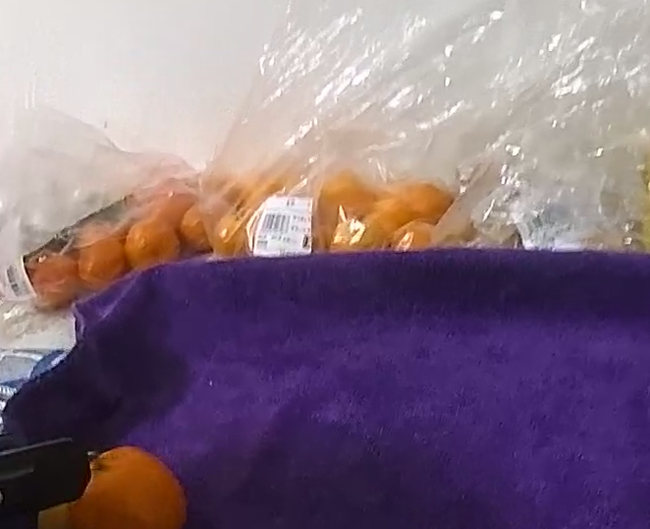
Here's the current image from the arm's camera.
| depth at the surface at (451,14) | 32.6 centimetres. |
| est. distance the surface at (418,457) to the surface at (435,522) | 3.1 centimetres. |
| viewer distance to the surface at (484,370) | 24.2 centimetres. |
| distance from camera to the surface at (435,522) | 18.0 centimetres. |
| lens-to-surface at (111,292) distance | 32.7 centimetres. |
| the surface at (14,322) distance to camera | 43.5 centimetres. |
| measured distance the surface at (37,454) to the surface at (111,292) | 17.3 centimetres. |
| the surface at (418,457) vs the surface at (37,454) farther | The surface at (418,457). |
